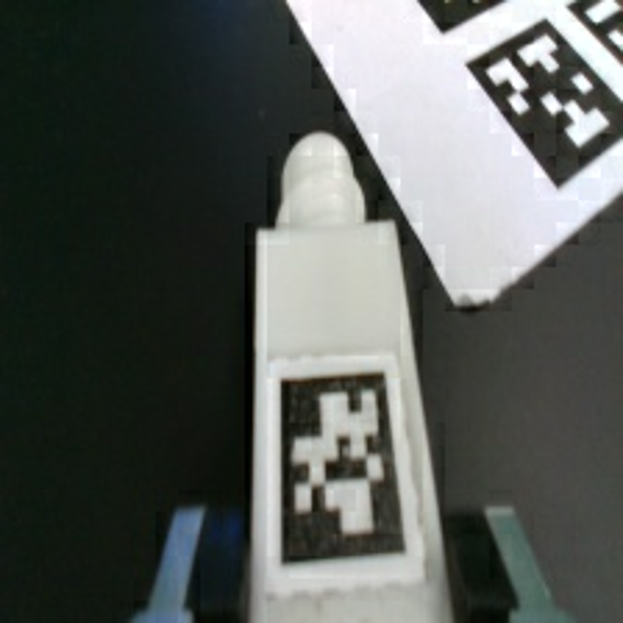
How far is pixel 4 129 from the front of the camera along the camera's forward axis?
6.14 inches

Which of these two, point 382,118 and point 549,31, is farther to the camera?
point 549,31

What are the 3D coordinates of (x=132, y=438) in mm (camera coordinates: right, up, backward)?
(-47, -19, -113)

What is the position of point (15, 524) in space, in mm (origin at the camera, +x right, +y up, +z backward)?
(-71, -29, -103)

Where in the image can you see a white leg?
[340,335]

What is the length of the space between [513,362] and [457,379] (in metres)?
0.017

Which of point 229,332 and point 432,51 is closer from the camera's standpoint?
point 229,332

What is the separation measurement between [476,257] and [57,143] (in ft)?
0.473

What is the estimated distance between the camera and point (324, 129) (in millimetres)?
162

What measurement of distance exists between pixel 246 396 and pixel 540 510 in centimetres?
7.7

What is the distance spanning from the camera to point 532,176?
155 mm

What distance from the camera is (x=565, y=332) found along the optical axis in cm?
13.0

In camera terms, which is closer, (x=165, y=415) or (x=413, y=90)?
(x=165, y=415)

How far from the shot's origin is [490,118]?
16.8cm

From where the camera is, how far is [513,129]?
0.165 m

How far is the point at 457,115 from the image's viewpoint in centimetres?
16.7

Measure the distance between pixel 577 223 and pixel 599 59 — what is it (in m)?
0.065

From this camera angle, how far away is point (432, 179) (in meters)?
0.153
